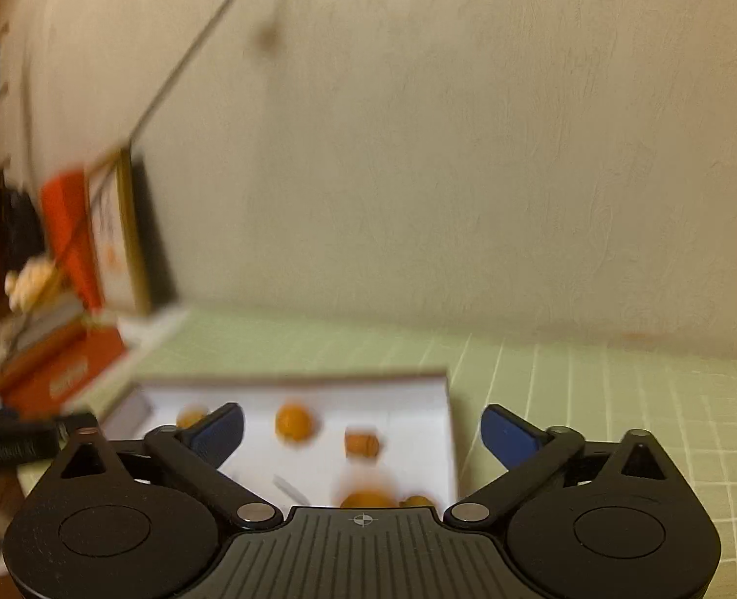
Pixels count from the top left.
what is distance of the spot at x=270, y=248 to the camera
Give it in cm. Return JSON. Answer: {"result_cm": 50.7}
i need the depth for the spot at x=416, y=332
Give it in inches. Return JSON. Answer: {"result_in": 17.1}
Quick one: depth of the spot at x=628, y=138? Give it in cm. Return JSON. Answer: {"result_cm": 25.8}
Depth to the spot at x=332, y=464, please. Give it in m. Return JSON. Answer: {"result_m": 0.258}
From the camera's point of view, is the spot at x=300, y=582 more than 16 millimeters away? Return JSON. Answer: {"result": true}
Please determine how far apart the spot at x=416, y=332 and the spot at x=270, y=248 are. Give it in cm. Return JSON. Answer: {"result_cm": 23.9}
